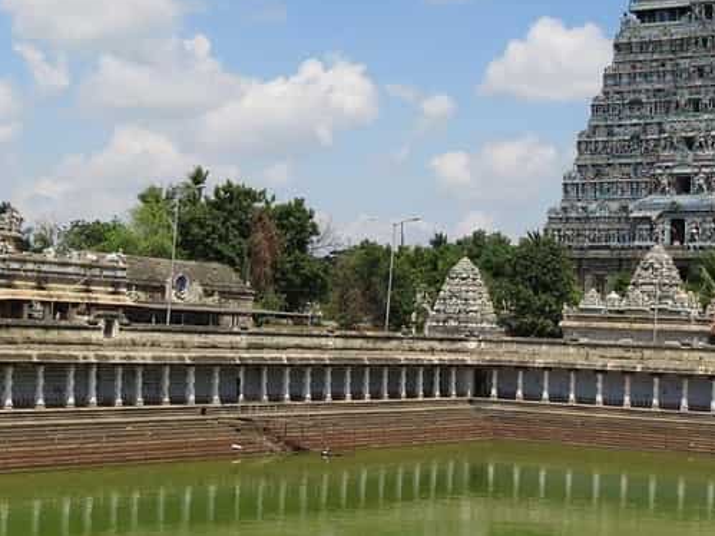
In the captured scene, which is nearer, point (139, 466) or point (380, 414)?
point (139, 466)

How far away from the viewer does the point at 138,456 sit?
4187cm

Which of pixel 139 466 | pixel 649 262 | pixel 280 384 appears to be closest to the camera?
pixel 139 466

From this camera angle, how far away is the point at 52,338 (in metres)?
41.2

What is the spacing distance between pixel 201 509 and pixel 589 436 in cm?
2108

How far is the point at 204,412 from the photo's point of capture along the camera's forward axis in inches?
1775

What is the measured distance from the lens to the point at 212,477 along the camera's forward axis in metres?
40.9

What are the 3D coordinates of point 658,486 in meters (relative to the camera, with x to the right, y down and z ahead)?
(8.69, 6.31, 44.55)

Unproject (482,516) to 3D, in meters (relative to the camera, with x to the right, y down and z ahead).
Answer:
(3.01, 6.01, 37.33)

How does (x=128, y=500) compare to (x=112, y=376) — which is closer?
(x=128, y=500)

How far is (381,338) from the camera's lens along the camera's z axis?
54.7 meters

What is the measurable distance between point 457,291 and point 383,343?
12.8m

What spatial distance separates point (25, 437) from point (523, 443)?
21.1m

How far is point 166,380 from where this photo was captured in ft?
147

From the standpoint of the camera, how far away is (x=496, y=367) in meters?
57.3

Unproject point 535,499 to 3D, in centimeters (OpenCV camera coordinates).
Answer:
(470, 613, 4089)

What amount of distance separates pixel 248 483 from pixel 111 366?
18.1 feet

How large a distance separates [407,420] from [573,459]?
574 cm

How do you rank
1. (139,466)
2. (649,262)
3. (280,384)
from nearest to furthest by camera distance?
(139,466), (280,384), (649,262)

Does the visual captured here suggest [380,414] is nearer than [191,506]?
No

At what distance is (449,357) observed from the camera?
56.1 meters

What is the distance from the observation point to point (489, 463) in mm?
49090

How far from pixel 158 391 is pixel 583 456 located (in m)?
15.1
